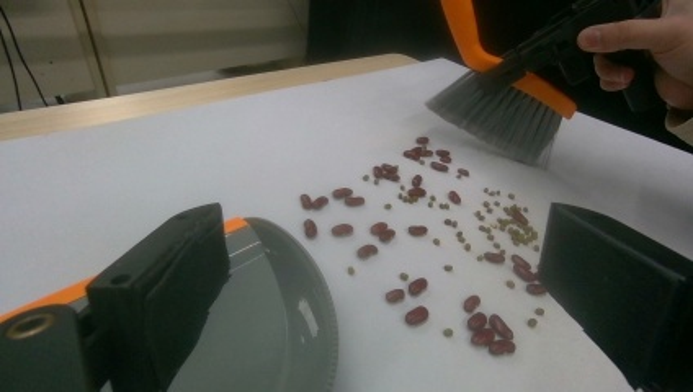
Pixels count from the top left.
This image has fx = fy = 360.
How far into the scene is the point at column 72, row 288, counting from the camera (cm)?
18.9 centimeters or so.
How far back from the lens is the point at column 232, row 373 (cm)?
Around 16.9 centimeters.
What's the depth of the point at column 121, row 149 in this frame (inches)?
About 11.7 inches from the camera.
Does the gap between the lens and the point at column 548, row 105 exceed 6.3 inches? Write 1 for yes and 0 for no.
1
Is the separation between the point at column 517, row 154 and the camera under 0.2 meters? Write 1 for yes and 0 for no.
0
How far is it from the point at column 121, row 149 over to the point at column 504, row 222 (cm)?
Best guess: 32.4 centimeters.
